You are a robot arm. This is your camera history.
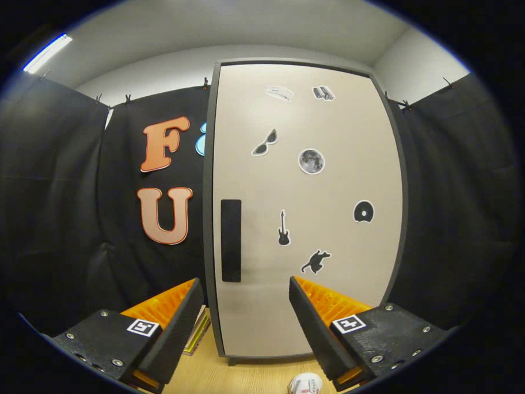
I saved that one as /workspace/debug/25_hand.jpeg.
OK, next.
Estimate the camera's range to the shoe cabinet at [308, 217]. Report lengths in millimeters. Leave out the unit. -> 292
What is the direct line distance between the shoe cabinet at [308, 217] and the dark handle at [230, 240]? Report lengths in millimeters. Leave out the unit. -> 130
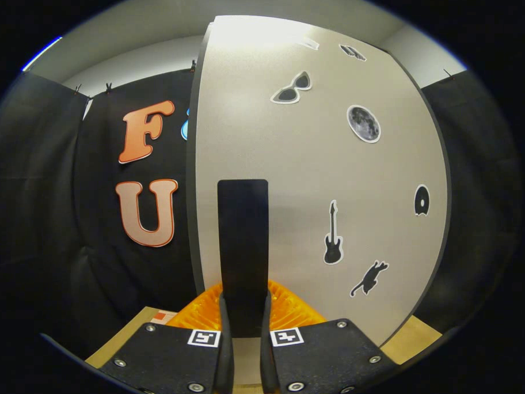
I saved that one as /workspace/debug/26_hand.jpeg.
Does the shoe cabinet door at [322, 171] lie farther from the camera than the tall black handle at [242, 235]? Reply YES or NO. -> YES.
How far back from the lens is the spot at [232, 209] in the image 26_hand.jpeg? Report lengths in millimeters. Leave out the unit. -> 111
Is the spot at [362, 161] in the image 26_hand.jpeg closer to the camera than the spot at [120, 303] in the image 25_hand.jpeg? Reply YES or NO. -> YES.
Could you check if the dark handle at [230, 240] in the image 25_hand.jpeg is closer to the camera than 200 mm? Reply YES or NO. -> NO.
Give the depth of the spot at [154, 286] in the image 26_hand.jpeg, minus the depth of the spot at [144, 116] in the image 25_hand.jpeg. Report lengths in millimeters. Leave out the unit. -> -190
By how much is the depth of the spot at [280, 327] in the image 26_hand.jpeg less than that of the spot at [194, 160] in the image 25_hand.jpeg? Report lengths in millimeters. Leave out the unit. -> 755
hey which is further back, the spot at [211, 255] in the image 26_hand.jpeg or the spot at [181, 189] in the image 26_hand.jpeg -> spot at [181, 189] in the image 26_hand.jpeg
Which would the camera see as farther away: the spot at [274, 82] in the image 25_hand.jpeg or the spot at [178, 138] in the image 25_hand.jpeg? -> spot at [178, 138] in the image 25_hand.jpeg
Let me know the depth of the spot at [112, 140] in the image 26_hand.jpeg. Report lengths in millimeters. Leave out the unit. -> 647
